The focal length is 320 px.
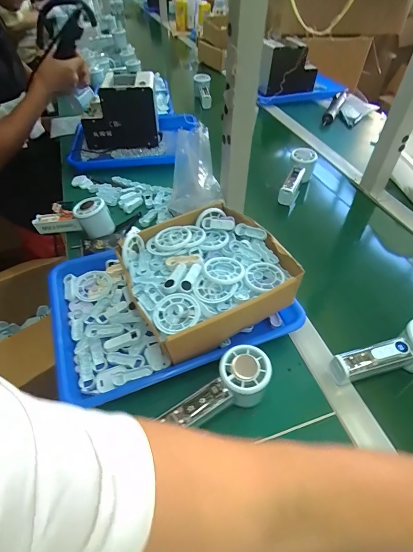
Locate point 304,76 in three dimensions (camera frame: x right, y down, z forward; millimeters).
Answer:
(324, -654, 1037)

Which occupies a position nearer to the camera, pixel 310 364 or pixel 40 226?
pixel 310 364

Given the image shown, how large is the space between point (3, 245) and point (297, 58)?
123.3cm

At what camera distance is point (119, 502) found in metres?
0.142

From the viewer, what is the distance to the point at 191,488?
0.557 feet

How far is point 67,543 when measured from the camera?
13.3cm

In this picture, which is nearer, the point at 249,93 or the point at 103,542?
the point at 103,542

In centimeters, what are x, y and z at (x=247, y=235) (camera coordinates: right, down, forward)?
(6.2, -6.2, 48.4)

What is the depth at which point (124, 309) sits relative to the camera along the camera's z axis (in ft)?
1.540

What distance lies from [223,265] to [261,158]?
3.136 feet

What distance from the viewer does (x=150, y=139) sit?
31.13 inches

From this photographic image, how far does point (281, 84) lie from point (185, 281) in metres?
0.908

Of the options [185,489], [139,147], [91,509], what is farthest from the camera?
[139,147]

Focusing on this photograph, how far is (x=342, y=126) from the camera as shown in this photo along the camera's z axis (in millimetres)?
928

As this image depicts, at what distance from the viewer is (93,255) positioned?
20.57 inches

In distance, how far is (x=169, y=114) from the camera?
90.1cm

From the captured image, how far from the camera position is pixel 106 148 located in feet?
2.611

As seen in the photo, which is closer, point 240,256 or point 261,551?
point 261,551

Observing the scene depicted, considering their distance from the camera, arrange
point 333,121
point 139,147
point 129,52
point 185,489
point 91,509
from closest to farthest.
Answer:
point 91,509, point 185,489, point 139,147, point 333,121, point 129,52

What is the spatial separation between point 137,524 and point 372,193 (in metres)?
0.719

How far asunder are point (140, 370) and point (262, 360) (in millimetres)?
160

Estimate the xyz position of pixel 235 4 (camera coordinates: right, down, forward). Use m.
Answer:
(0.036, -0.331, 0.385)

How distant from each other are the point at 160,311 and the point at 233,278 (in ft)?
0.346
